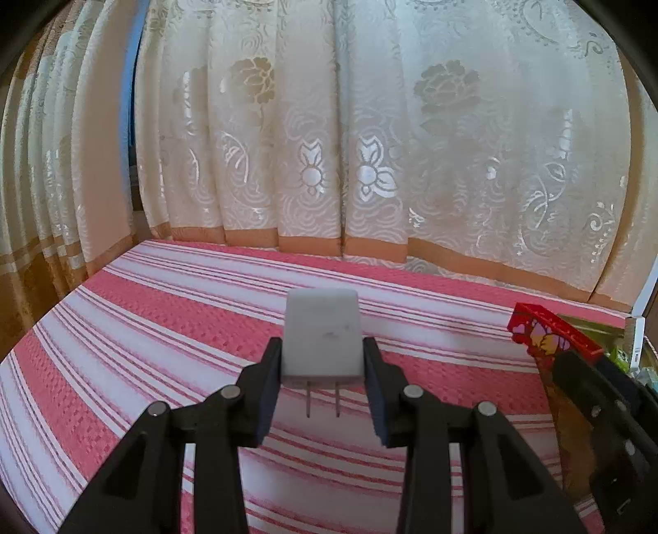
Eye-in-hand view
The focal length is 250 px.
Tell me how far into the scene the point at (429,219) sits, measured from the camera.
32.0cm.
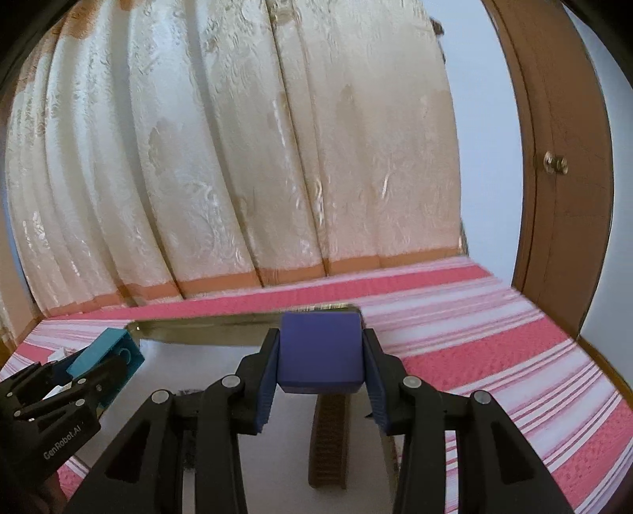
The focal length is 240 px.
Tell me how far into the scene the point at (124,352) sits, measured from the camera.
13.5cm.
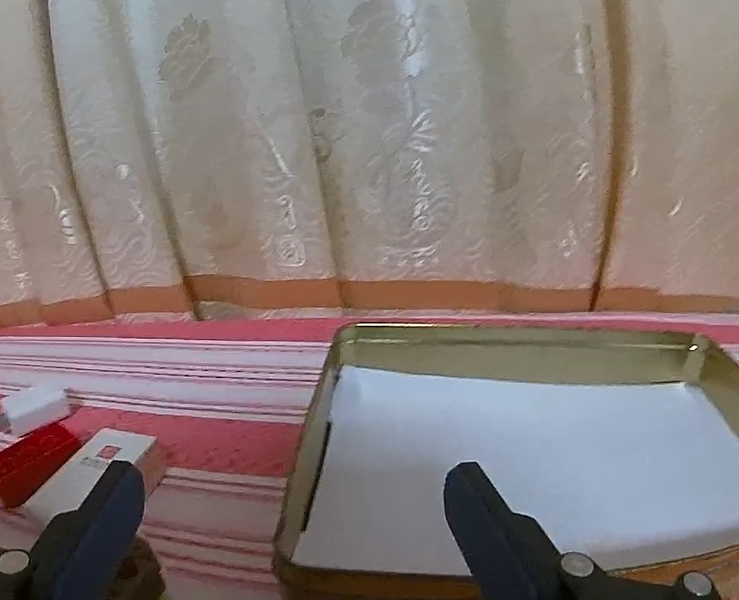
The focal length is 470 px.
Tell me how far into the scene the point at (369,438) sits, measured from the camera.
26.3cm.
